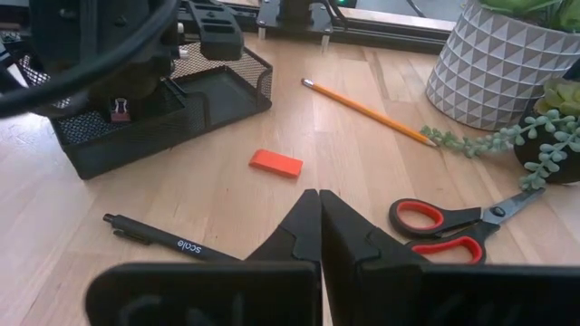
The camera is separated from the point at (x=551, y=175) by 0.30 metres.
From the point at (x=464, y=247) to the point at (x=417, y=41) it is 0.40 metres.
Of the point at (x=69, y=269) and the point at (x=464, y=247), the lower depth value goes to the point at (x=69, y=269).
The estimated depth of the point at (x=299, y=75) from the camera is 0.42 metres.
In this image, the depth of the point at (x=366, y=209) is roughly 0.26 metres.
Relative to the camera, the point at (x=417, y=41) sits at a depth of 0.51 metres.
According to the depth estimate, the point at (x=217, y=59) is 0.22 metres from the camera.
